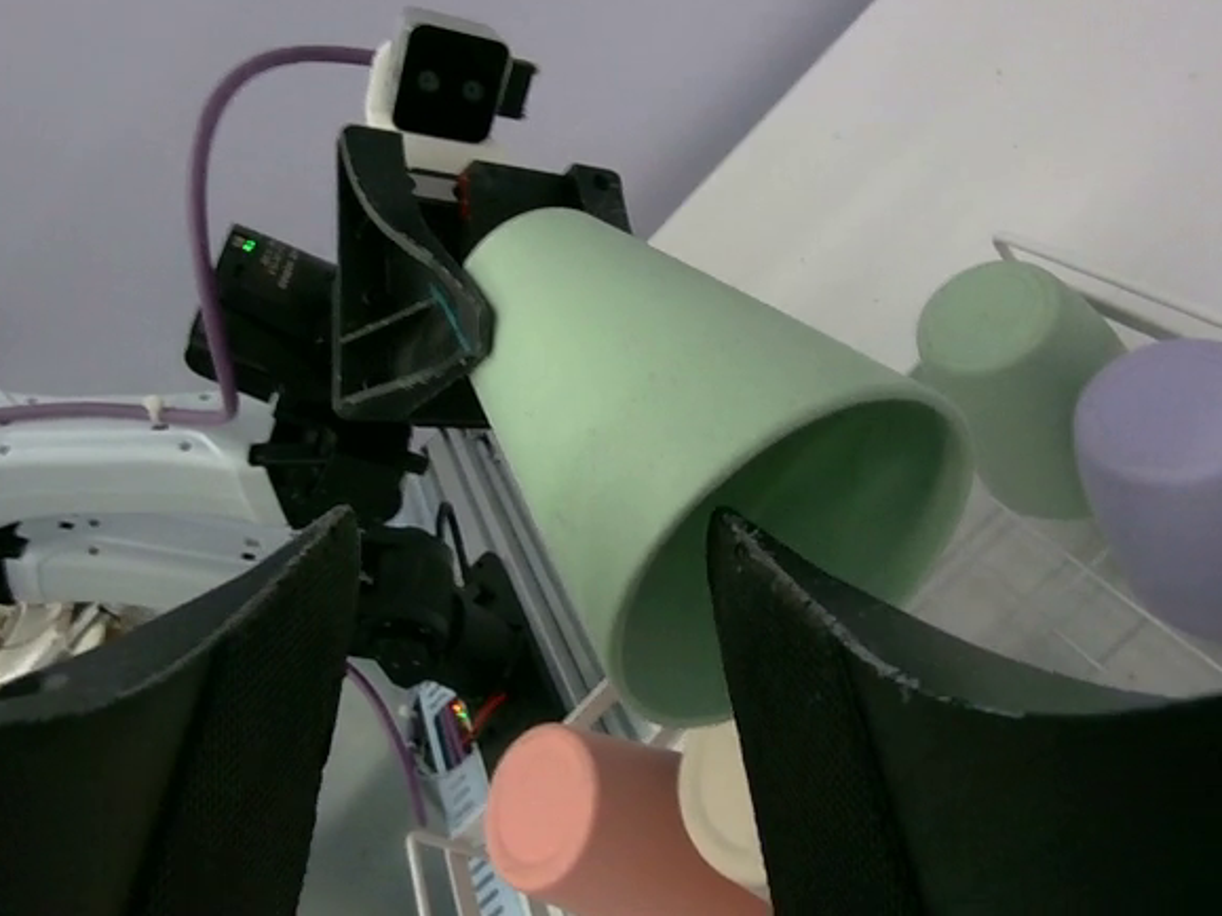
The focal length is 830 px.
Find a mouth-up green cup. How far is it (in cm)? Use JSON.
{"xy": [653, 399], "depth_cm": 16.4}
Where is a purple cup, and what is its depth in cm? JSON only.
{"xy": [1149, 414], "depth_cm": 25.1}
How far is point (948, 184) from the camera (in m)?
0.568
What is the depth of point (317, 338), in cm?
35.2
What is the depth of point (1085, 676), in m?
0.359
